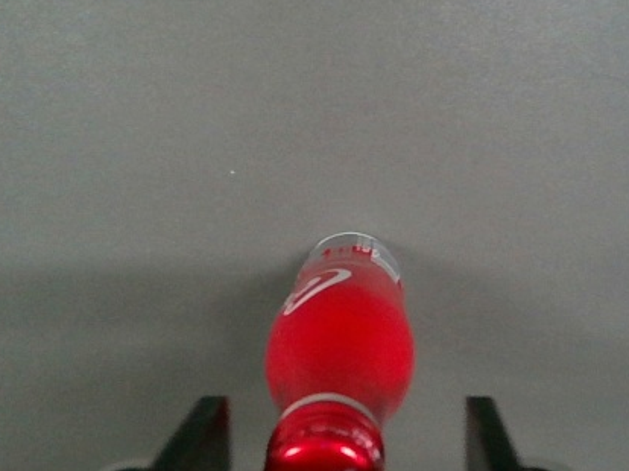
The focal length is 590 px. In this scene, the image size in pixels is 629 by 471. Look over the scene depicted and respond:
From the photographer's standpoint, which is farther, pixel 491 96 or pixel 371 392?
pixel 491 96

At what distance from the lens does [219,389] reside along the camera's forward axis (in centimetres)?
32.3

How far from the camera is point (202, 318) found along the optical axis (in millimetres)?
316

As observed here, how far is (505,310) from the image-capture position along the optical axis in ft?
1.00

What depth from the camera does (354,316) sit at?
0.18m

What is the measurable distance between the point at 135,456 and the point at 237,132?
0.18 metres

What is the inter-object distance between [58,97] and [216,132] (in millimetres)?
79

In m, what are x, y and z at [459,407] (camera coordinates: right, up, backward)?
(0.080, -0.095, -0.317)

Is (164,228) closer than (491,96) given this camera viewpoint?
No

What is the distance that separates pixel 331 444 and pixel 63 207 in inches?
9.08

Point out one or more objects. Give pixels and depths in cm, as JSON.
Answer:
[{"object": "coke bottle", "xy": [339, 356], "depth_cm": 16.8}]

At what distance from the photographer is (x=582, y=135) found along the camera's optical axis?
28.8cm

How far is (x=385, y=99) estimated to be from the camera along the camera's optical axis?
0.955 ft

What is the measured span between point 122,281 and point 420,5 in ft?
0.68

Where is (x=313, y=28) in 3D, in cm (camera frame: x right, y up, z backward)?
(0.0, 10.2, -28.7)

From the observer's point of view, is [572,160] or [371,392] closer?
[371,392]

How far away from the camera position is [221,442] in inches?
5.80

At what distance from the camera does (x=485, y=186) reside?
29.5 centimetres
